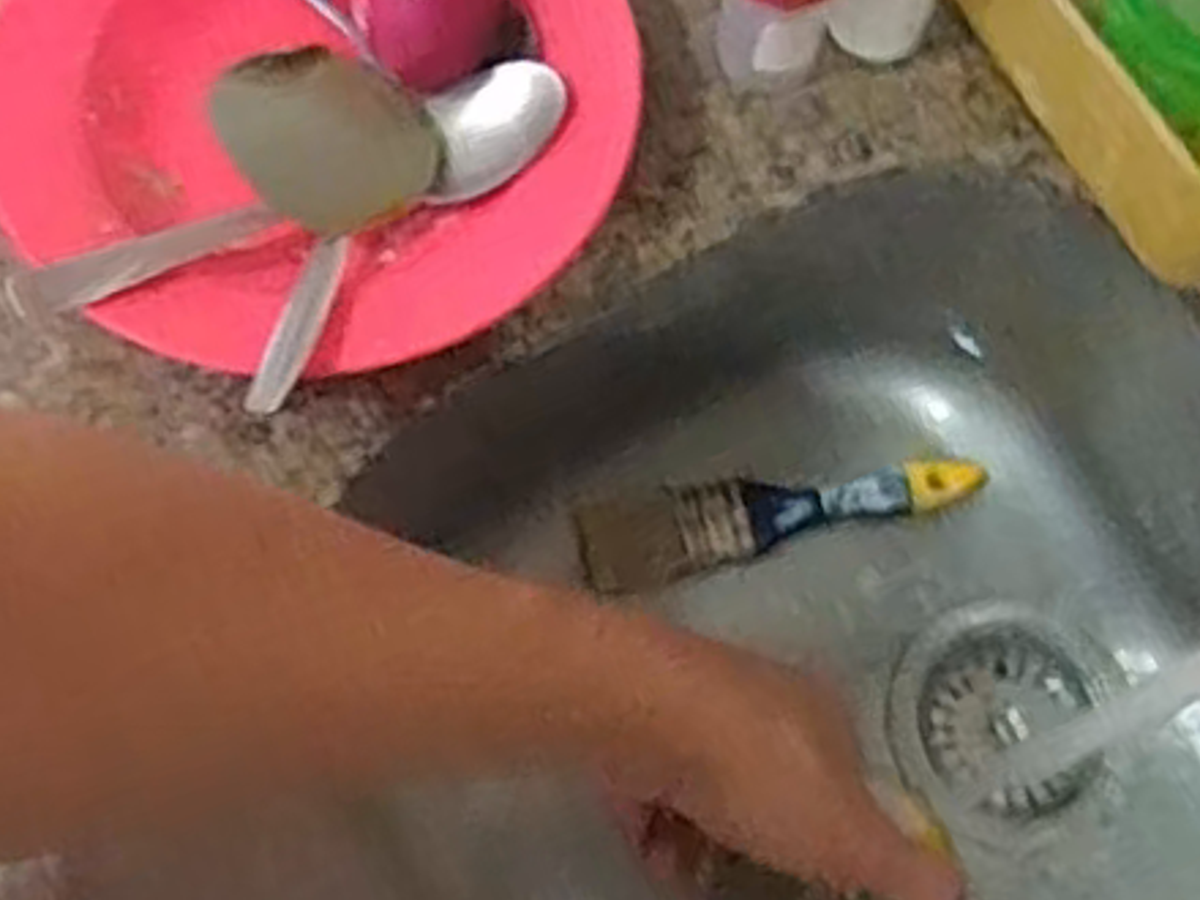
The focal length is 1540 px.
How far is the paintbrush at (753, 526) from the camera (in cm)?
72.1
